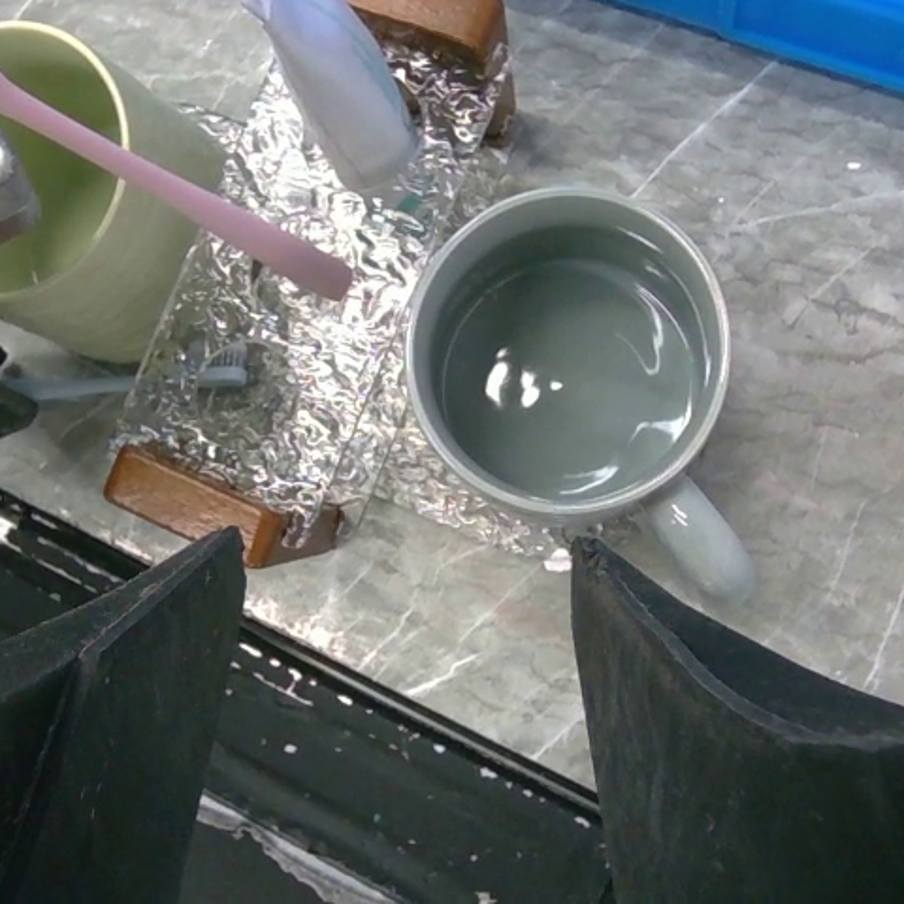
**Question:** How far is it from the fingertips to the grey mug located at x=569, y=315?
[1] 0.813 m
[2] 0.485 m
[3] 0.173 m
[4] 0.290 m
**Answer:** [3] 0.173 m

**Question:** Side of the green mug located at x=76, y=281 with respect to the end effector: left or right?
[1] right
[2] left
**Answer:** [2] left

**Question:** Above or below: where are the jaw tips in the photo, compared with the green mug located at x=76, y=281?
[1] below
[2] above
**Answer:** [1] below

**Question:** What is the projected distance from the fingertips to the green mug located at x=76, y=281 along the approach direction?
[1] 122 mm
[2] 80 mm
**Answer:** [1] 122 mm

